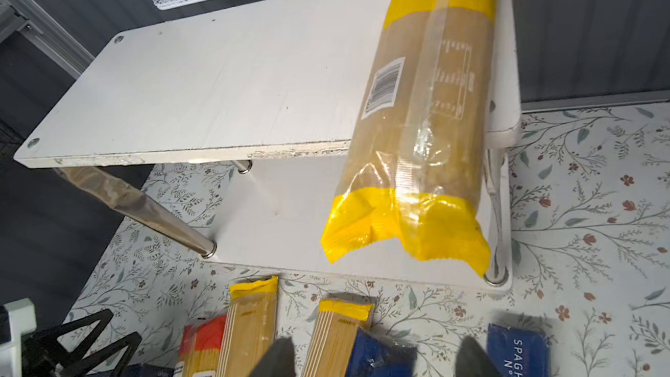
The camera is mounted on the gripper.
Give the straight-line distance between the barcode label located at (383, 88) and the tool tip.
roughly 13.8 cm

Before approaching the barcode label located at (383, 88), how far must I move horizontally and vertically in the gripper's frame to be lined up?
0.7 cm to the right, 3.3 cm up

